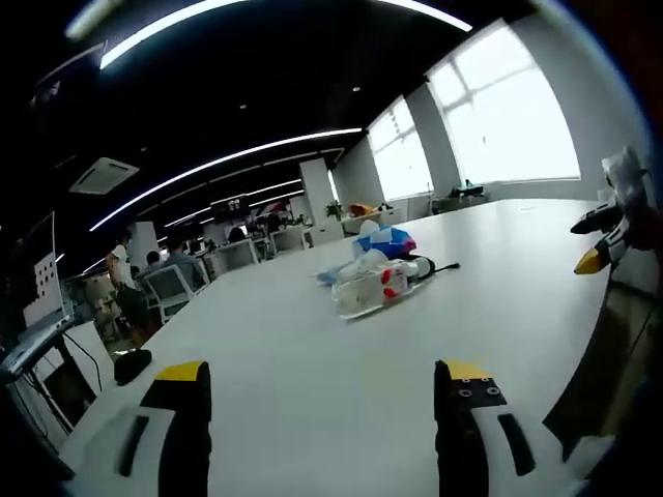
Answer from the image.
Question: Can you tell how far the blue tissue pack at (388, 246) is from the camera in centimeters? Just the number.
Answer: 48.5

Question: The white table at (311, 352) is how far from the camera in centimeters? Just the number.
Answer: 25.9

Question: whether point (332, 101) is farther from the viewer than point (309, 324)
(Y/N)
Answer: Y

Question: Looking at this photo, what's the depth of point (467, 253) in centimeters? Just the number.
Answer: 44.8

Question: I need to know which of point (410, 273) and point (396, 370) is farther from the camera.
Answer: point (410, 273)

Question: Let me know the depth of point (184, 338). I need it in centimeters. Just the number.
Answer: 38.3

